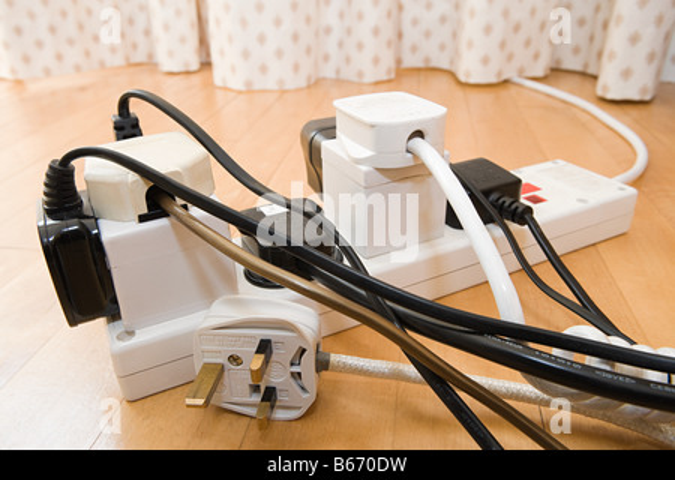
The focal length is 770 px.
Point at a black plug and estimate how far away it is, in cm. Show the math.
Location: (74, 249)
Endpoints: (51, 162), (92, 318)
Apparent size = sqrt((92 - 51)^2 + (318 - 162)^2) = 161 px
True size: about 6.8 cm
Depth = focal length * true size / apparent size = 770 * 6.8 / 161 = 32.5 cm
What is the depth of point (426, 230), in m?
0.41
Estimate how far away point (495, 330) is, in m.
0.30
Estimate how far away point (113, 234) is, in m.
0.32
